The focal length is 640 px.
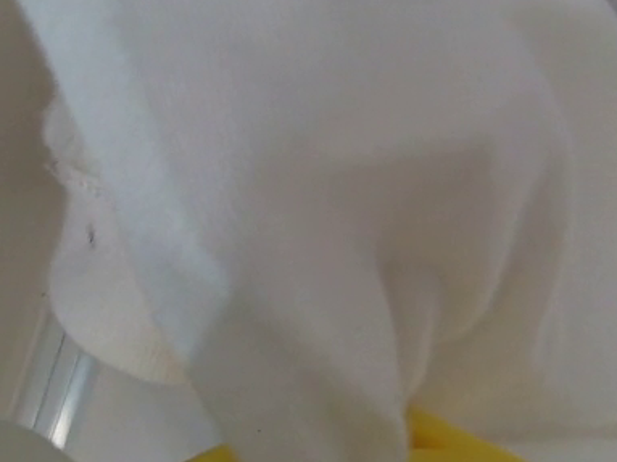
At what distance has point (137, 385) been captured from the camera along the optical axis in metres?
0.241

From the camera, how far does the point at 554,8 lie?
166 millimetres

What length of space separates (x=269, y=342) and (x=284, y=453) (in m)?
0.012

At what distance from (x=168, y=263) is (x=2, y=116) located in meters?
0.220

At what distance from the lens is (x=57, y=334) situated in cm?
27.3

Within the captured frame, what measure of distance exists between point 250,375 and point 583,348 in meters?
0.120

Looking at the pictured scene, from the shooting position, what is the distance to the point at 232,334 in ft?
0.230

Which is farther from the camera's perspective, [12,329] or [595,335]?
[12,329]

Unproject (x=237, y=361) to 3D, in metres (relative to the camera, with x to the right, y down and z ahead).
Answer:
(-0.008, 0.014, 0.070)

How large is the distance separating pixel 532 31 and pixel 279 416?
13.6 centimetres

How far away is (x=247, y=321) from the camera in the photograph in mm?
71

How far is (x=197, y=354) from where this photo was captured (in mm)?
71

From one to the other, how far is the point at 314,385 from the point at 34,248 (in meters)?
0.247

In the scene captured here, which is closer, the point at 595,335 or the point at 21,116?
the point at 595,335

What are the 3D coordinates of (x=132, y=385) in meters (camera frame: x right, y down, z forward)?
(-0.065, 0.058, 0.242)

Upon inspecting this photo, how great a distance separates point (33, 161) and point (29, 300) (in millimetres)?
60

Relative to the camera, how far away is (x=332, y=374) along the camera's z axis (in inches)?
2.76

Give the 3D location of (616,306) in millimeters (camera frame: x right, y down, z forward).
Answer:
(80, 20, 161)

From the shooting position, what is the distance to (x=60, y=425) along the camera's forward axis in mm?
259

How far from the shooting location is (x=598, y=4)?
0.167 meters
